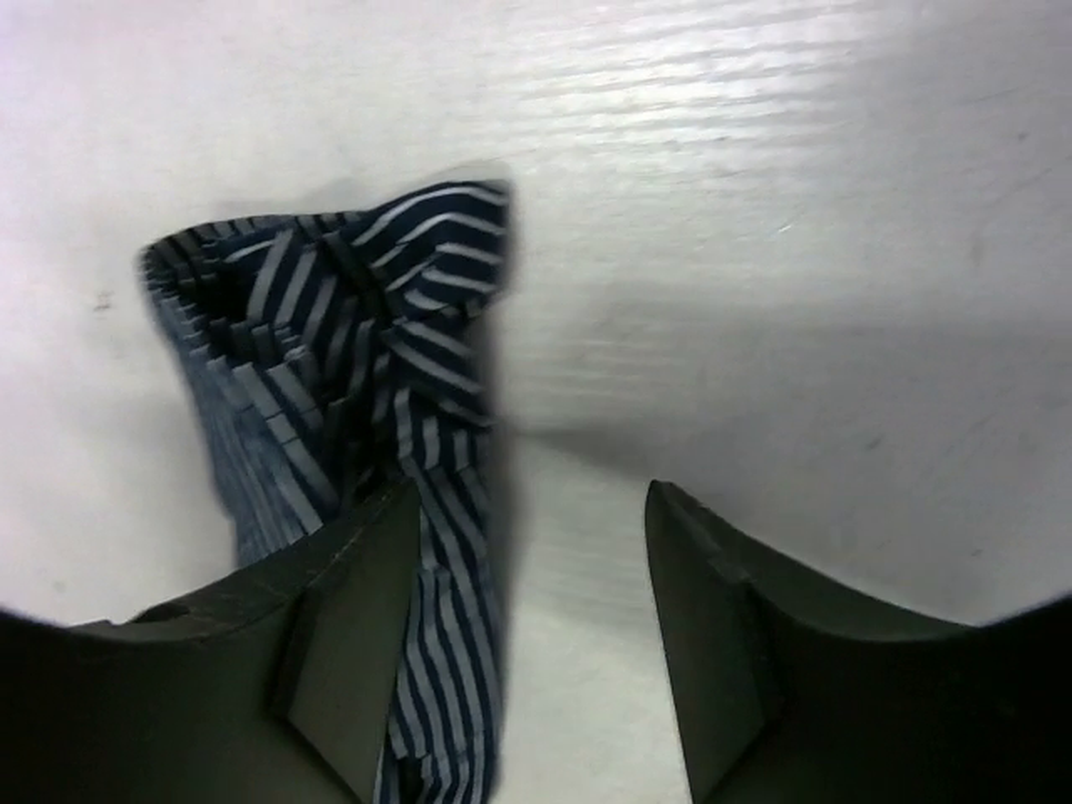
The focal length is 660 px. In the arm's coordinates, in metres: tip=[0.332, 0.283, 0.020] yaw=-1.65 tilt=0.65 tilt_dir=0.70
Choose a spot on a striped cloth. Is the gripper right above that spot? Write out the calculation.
Striped cloth: at (314, 327)
Going straight down, the gripper lands at: (546, 456)
Gap right in the image ≈ -0.045 m
Gap up in the image ≈ 0.034 m
Image right, in the arm's axes = (cos(yaw), sin(yaw)) = (cos(-1.65), sin(-1.65)) = (-0.079, -0.997)
Image up, in the arm's axes = (-sin(yaw), cos(yaw)) = (0.997, -0.079)
Move = gap right × image right + gap up × image up = -0.045 × (-0.079, -0.997) + 0.034 × (0.997, -0.079) = (0.037, 0.042) m
New position = tip + move = (0.332, 0.283) + (0.037, 0.042) = (0.369, 0.325) m
Distance to move = √(0.037² + 0.042²) = 0.056 m
Lined up (within 0.02 m)? 0.056 ≥ 0.02, so no
